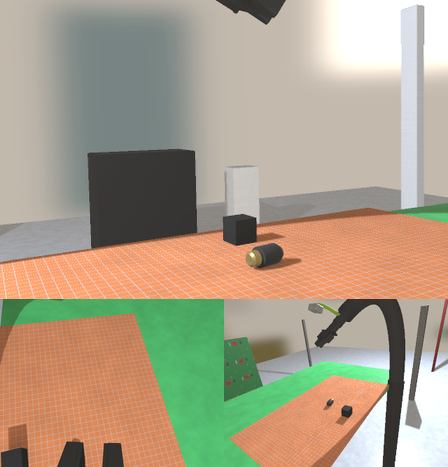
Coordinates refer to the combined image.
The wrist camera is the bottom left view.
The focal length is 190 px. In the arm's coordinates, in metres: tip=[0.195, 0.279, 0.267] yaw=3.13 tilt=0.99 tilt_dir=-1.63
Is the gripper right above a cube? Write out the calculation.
Cube: pixel (14, 458)
Where the gripper would land, going straight down: (93, 460)
Offset right in the picture ~ -0.139 m
Offset up in the picture ~ -0.001 m
Picture right, in the arm's axes = (cos(yaw), sin(yaw)) = (cos(3.13), sin(3.13)) = (-1.000, 0.012)
Picture up, in the arm's axes = (-sin(yaw), cos(yaw)) = (-0.012, -1.000)
Move = offset right * picture right + offset up * picture up = -0.139 * (-1.000, 0.012) + (-0.001) * (-0.012, -1.000) = (0.139, -0.001) m
Target = tip + move = (0.195, 0.279) + (0.139, -0.001) = (0.334, 0.278) m
Distance to move = sqrt(0.139**2 + (-0.001)**2) = 0.139 m
Lined up (within 0.02 m)? 0.139 >= 0.02, so no
